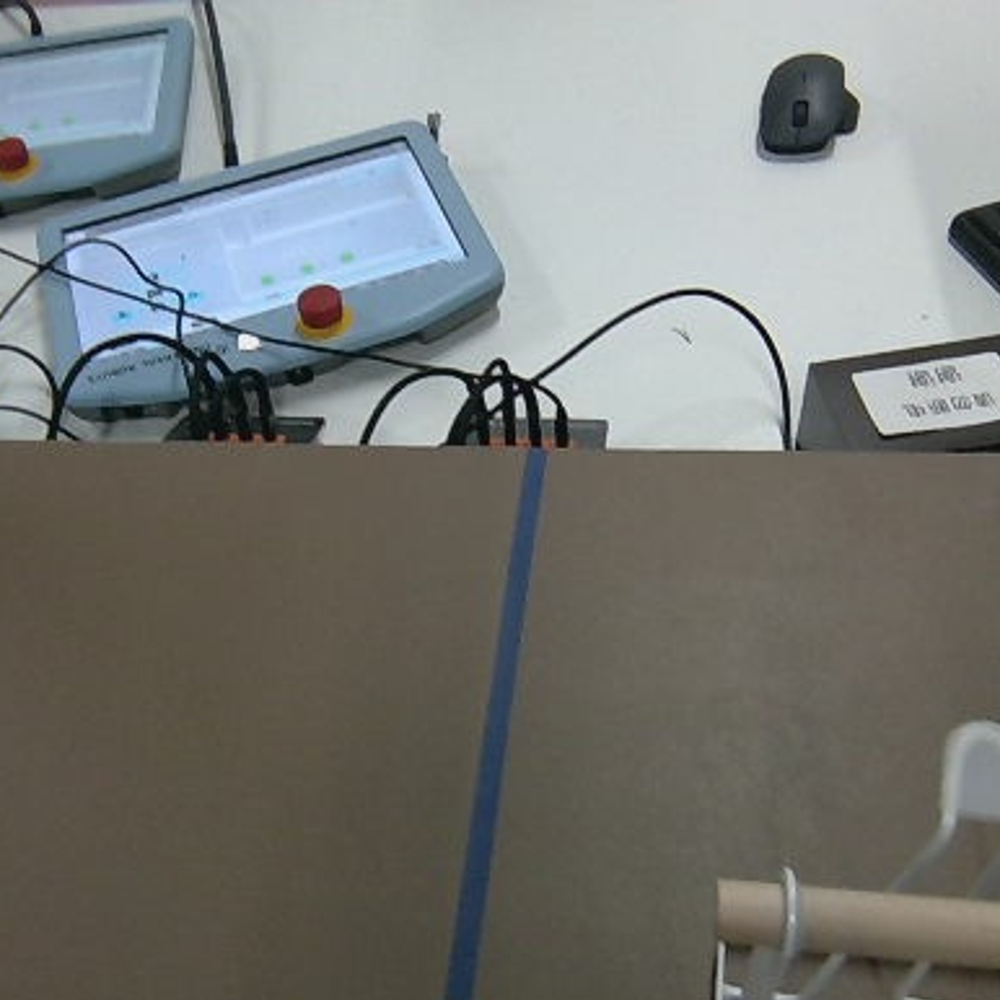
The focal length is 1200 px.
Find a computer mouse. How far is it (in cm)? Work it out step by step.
Location: (812, 104)
Edge pixels: (762, 103), (858, 103)
Apparent size = 858 - 762 = 96 px
Physical size ≈ 7.0 cm
Distance = focal length · physical size / apparent size = 1200 · 7.0 / 96 = 87.5 cm
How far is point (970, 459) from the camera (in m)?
0.549
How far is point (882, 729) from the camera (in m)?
0.470
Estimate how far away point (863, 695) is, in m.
0.480
